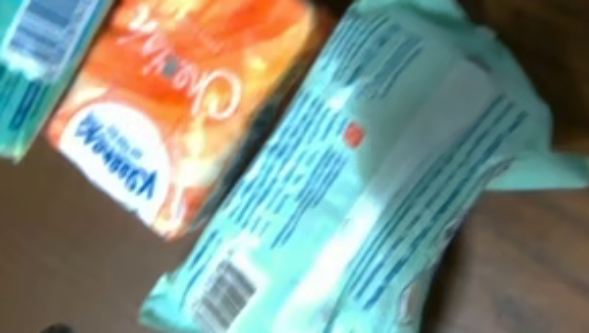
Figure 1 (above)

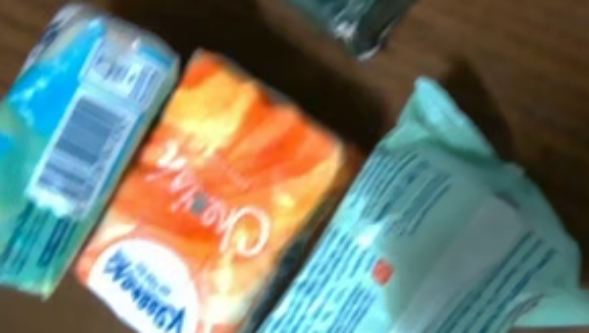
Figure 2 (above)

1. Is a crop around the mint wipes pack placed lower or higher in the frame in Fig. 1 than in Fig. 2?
Higher
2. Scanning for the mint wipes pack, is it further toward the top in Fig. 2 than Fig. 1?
No
